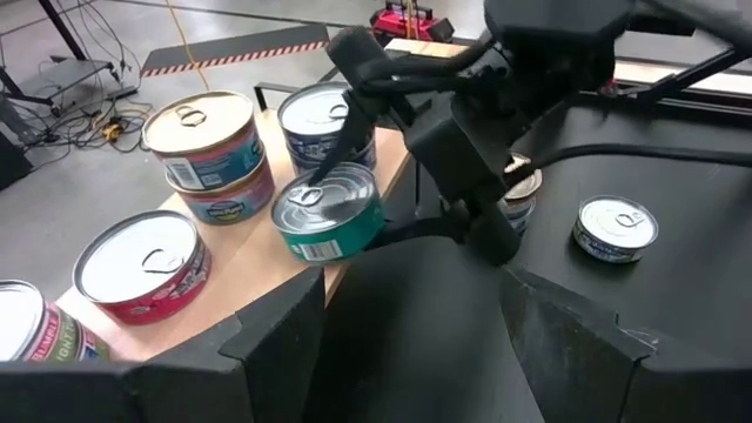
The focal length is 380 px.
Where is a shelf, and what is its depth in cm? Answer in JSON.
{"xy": [254, 264], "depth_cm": 30.3}
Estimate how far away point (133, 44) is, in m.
3.24
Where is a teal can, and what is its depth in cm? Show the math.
Location: (327, 212)
Edges: (277, 228), (380, 200)
Size in pixels = √((380 - 277)² + (228 - 200)²) = 107 px
Real size ≈ 8.0 cm
Depth = focal length · real size / size in pixels = 380 · 8.0 / 107 = 28.4 cm
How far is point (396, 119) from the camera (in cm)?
25.5
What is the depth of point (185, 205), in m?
0.35
